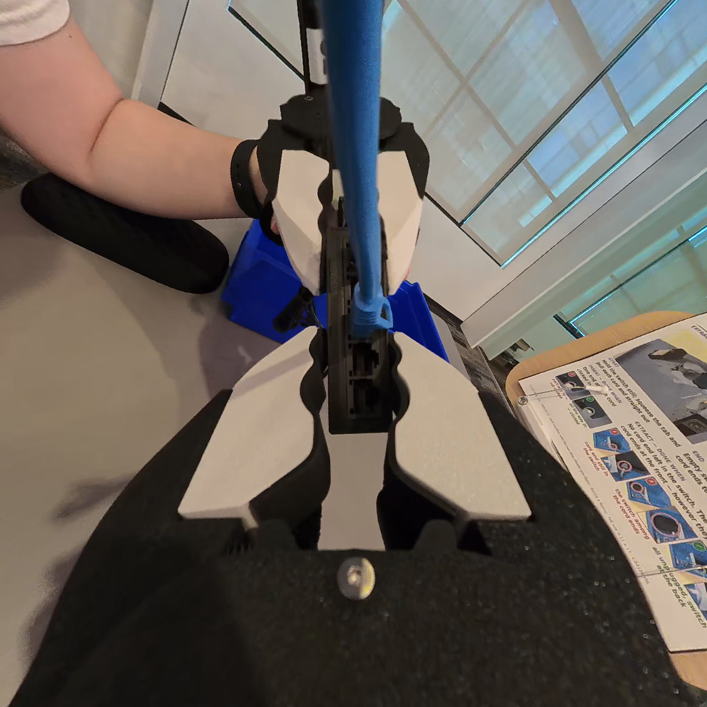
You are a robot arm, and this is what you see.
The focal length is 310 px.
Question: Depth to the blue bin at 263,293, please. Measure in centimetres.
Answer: 34.2

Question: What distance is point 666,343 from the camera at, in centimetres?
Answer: 37.0

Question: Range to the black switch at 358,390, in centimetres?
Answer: 11.7

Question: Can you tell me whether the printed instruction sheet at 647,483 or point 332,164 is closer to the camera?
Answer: point 332,164

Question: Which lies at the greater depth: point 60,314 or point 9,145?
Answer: point 9,145

